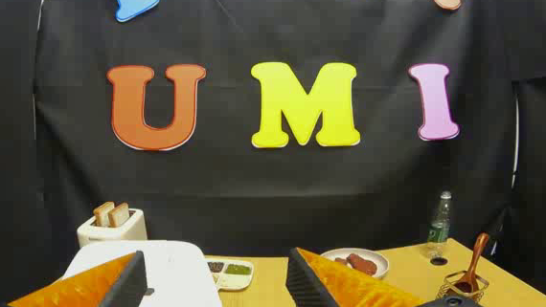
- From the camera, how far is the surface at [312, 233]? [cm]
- 89.3 centimeters
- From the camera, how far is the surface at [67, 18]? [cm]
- 73.2 centimeters
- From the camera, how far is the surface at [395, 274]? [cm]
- 66.9 centimeters
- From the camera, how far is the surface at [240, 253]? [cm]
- 87.9 centimeters
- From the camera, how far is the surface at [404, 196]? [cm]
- 89.8 centimeters
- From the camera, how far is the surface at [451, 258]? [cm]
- 71.0 centimeters
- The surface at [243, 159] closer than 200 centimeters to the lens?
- Yes
